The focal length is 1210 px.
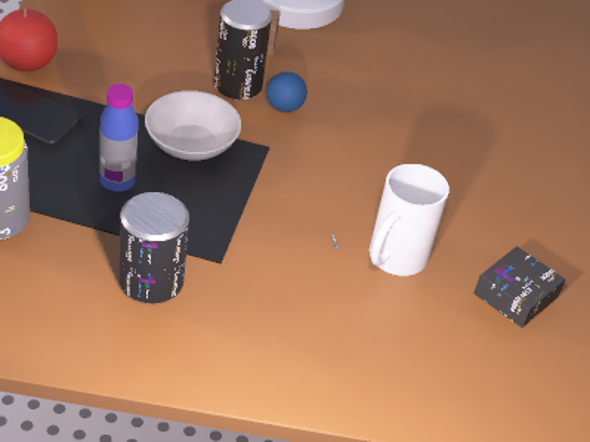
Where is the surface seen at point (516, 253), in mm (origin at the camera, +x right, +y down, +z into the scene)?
(255, 38, 1427)

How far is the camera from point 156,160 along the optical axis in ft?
4.952

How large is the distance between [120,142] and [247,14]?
0.264 meters

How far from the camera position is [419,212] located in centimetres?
135.2

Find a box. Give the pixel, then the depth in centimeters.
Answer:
(519,286), 139.0 centimeters

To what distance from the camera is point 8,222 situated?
1.360 metres

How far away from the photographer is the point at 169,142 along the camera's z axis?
1530 mm

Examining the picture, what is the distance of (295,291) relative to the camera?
1.385m

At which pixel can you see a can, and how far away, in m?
(153, 247), 1.276 m

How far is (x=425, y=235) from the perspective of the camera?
1384 millimetres

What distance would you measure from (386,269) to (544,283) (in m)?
0.178

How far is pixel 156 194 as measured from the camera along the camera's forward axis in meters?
1.312

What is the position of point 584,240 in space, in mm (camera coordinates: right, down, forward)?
(350, 24, 1505)

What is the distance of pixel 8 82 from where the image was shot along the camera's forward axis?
1.570 meters
